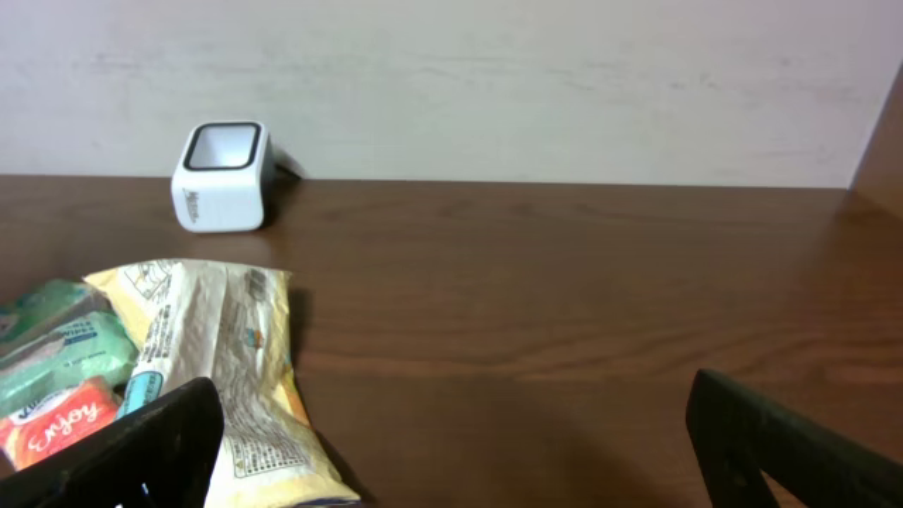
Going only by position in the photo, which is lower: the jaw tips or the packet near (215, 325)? the jaw tips
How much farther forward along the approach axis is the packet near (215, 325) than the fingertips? about 15.2 cm
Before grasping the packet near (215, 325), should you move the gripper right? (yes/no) no
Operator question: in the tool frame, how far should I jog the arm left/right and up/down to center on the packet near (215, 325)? 13.7 cm to the left; 7.9 cm down
